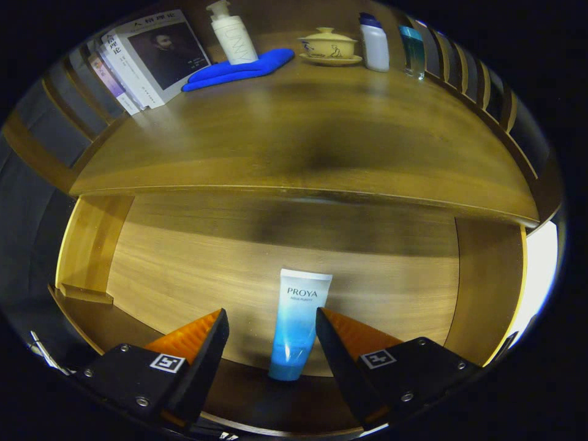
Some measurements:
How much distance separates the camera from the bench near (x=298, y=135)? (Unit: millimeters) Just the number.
121
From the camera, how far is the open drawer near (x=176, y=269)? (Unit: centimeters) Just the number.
20
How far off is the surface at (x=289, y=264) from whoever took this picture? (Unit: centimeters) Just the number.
20
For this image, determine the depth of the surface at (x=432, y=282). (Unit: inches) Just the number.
7
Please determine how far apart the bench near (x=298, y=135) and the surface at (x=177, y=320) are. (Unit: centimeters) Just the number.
25
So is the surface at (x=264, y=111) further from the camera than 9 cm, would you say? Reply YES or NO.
YES
